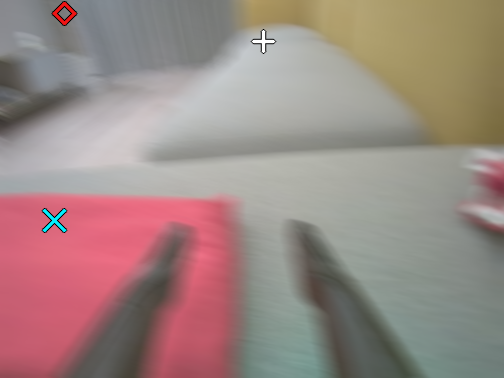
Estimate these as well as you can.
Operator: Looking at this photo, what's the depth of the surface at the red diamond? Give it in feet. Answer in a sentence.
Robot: I'd say 8.6 feet.
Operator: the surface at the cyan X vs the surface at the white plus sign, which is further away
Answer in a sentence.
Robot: I think the surface at the white plus sign.
